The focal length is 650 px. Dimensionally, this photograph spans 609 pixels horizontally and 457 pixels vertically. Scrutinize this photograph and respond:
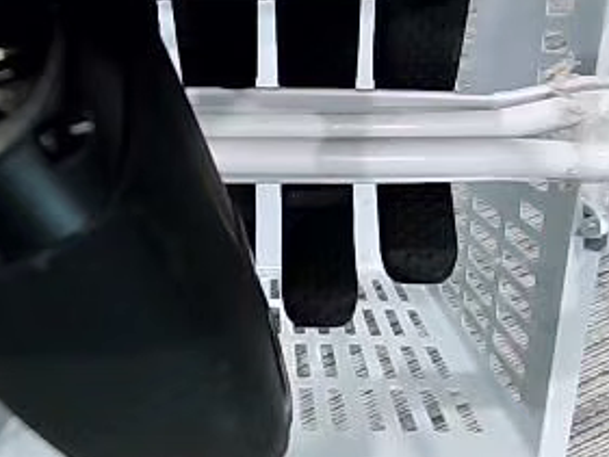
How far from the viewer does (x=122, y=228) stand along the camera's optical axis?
2.50 inches

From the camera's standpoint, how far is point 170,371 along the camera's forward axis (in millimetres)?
78

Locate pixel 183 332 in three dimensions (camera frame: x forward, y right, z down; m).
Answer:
(0.077, -0.014, 0.012)

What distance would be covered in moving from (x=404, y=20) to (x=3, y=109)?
0.077 meters

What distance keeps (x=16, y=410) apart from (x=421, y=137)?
78 millimetres

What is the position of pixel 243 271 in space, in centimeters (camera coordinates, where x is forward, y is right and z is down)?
(8.3, -0.8, 0.5)

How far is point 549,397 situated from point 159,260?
25.1cm

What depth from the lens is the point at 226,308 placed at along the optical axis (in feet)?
0.264

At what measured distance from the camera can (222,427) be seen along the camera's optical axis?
8.9 cm

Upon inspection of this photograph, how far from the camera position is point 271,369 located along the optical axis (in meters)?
0.095

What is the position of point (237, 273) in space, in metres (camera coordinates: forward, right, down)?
(0.082, -0.008, 0.006)

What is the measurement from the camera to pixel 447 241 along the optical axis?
14.5cm

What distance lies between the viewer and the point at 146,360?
75mm

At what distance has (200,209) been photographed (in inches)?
2.82

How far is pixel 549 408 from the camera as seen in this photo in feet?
0.920

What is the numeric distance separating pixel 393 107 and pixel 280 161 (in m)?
0.023
